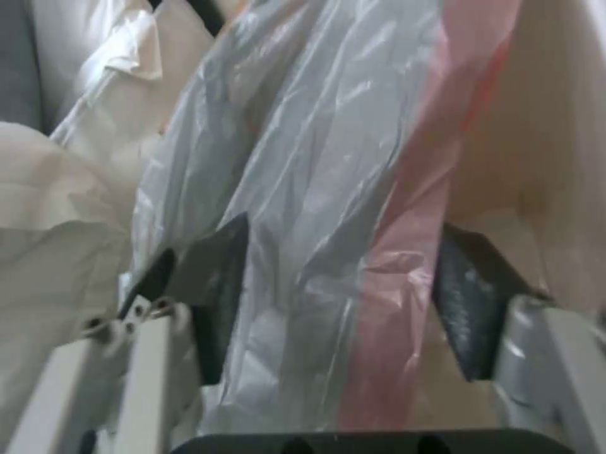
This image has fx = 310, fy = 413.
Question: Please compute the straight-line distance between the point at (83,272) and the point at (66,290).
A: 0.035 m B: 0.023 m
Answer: B: 0.023 m

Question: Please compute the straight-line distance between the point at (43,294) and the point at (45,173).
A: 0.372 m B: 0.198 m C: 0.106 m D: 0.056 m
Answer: C: 0.106 m

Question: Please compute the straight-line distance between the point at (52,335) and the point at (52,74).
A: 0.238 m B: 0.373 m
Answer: B: 0.373 m

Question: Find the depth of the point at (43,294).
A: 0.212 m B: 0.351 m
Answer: B: 0.351 m

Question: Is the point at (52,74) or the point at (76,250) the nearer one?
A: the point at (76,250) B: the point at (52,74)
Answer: A: the point at (76,250)

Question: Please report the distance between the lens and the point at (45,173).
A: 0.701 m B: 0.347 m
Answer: B: 0.347 m

